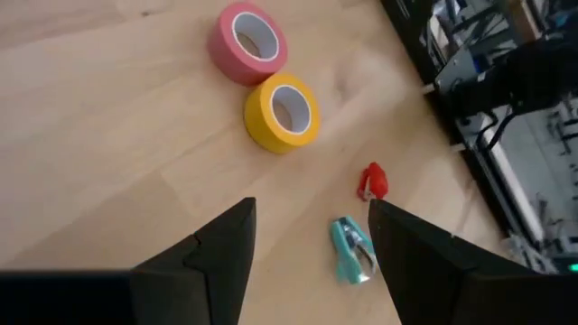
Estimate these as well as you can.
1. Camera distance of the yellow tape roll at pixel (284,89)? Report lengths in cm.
23.7
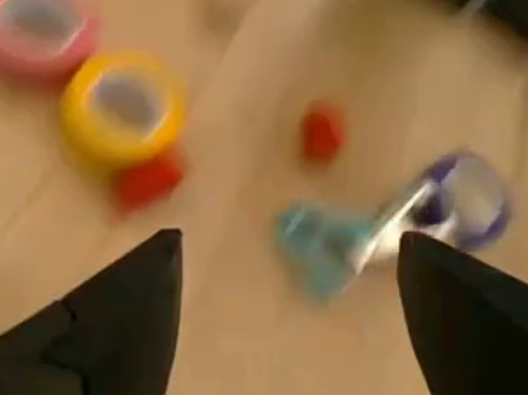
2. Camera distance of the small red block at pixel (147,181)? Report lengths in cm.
28.6
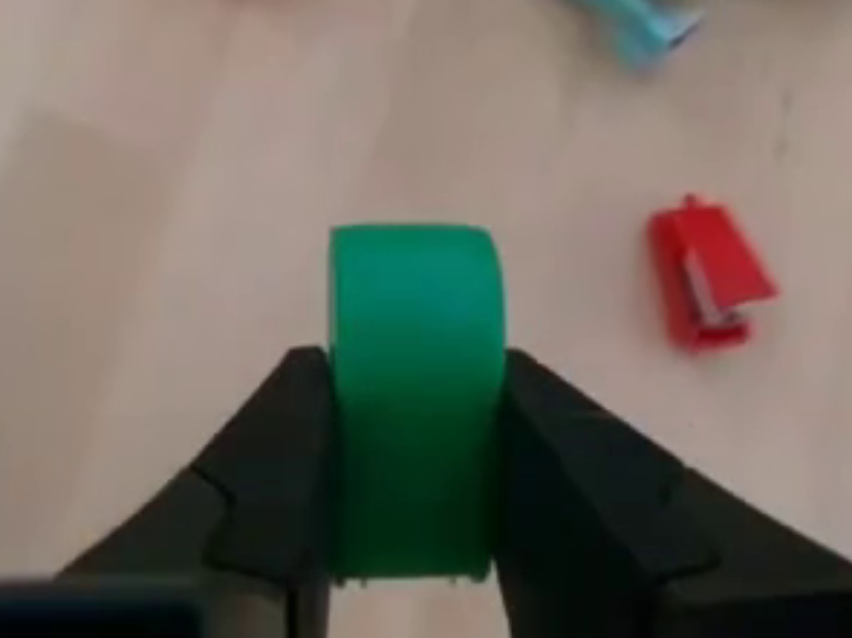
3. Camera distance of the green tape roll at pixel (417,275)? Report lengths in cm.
9.5
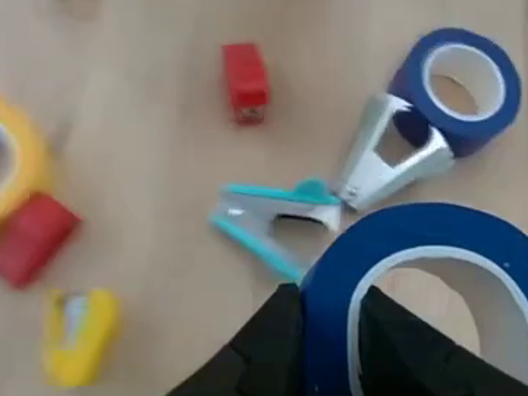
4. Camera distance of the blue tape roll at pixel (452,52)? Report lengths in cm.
23.7
